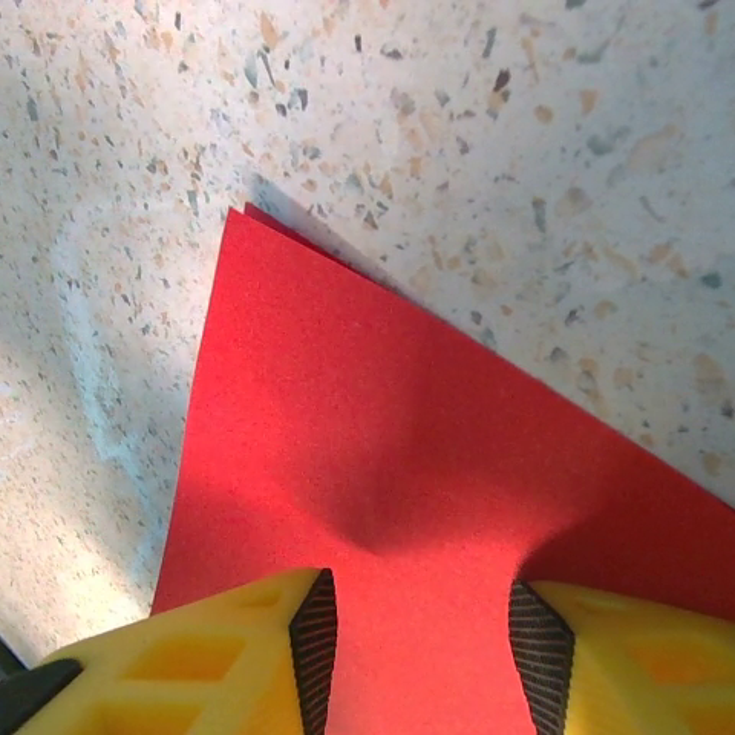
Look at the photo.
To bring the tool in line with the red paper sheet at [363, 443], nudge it left.
